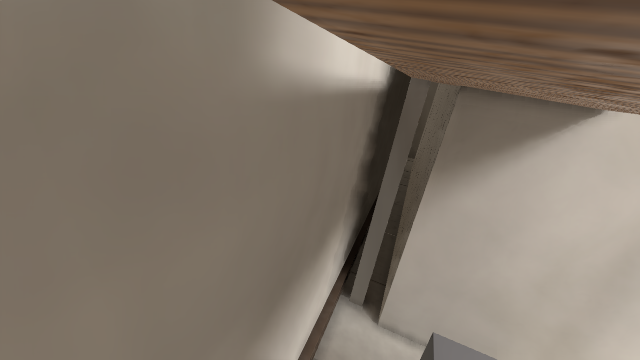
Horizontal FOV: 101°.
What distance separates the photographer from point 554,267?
0.789m

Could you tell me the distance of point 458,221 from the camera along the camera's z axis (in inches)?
33.45

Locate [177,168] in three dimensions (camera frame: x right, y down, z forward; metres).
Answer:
(-0.096, -0.008, 0.179)

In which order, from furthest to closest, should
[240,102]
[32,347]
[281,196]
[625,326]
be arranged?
[625,326] → [281,196] → [240,102] → [32,347]

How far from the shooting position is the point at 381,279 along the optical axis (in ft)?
4.446

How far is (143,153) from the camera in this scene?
153mm

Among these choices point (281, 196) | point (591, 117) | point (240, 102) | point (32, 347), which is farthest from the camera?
point (591, 117)

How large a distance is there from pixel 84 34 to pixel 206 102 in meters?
0.077

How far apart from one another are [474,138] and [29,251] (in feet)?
2.869

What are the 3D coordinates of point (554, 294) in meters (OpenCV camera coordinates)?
(0.718, 0.350, 0.813)

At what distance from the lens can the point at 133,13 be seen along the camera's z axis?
0.419 ft

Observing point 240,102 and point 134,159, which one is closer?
point 134,159

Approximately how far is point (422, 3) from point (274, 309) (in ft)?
1.635

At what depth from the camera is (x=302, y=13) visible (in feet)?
0.348

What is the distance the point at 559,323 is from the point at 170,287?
113.2 cm

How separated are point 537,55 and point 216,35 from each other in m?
0.178

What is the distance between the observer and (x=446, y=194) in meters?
0.837

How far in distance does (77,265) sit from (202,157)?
3.70 inches

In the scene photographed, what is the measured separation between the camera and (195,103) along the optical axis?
178 mm

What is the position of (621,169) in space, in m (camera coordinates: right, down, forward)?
(0.755, -0.026, 0.665)

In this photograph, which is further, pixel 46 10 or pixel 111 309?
pixel 111 309

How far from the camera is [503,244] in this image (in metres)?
0.822
